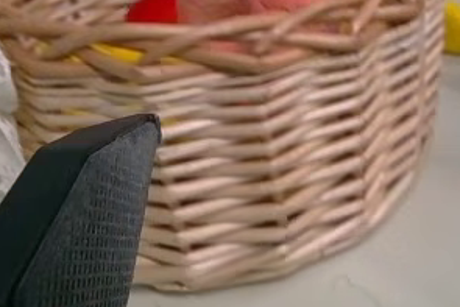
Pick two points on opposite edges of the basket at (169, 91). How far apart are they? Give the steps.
Physical span ≈ 15.6 cm
Edge pixels: (15, 123), (443, 35)
Span in pixels = √((443 − 15)² + (123 − 35)²) = 437 px
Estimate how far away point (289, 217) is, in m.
0.209
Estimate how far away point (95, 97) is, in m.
0.175
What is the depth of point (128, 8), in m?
0.316
